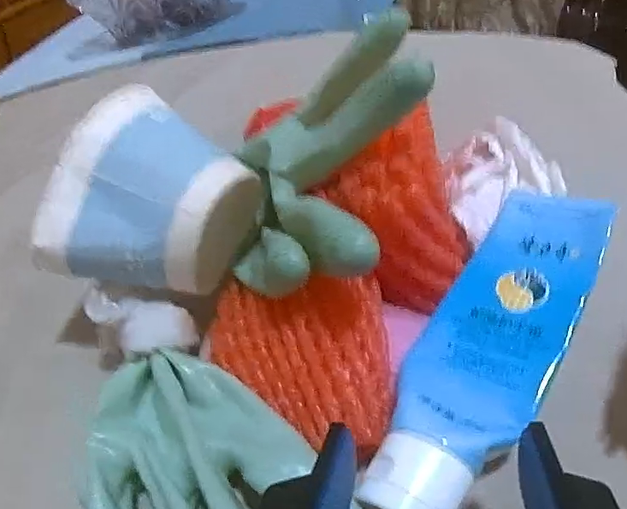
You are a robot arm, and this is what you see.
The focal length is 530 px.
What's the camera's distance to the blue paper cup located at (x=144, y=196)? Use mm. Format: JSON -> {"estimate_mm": 180}
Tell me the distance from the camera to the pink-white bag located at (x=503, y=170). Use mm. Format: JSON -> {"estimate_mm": 218}
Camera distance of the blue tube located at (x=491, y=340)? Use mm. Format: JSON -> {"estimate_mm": 154}
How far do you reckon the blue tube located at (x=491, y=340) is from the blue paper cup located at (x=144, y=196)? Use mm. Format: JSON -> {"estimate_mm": 127}
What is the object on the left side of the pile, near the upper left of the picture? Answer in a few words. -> A blue and white paper cup
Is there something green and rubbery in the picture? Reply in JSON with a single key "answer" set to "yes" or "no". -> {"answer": "yes"}
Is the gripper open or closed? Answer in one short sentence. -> The gripper is open.
